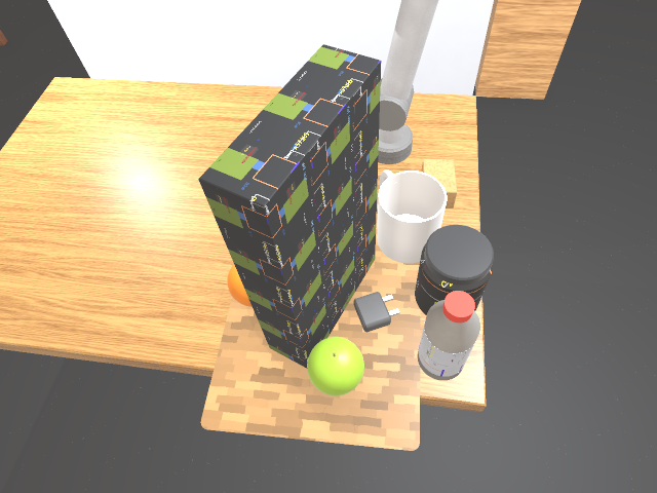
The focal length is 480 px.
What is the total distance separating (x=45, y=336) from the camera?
653 millimetres

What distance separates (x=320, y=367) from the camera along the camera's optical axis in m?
0.543

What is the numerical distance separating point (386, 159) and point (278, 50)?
0.386 metres

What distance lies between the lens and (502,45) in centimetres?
173.1

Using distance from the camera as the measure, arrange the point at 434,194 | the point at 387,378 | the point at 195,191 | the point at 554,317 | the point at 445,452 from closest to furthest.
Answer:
the point at 387,378
the point at 434,194
the point at 195,191
the point at 445,452
the point at 554,317

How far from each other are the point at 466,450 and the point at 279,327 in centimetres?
87.5

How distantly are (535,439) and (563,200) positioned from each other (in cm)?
80.2

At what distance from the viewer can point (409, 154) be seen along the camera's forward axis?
0.792 m

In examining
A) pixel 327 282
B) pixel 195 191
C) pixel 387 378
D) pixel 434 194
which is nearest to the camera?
pixel 327 282

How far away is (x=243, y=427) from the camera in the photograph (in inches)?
22.35

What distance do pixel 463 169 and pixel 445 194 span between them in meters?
0.174

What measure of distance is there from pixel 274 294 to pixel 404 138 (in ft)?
1.391

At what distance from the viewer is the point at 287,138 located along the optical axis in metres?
0.373

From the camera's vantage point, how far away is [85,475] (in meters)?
1.213

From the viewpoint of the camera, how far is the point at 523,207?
1.600 meters

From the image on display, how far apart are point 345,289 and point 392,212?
166mm

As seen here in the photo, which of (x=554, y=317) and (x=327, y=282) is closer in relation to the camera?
(x=327, y=282)

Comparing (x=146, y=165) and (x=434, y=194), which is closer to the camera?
(x=434, y=194)

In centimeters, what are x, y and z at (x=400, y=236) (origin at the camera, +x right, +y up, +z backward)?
(9.6, 1.3, -63.3)

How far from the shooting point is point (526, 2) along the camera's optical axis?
1.594m

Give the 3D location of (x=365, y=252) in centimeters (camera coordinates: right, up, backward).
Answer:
(4.9, -0.7, -62.8)

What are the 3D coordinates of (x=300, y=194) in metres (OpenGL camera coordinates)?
(-0.022, 0.041, -0.381)

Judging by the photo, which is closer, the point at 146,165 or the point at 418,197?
the point at 418,197
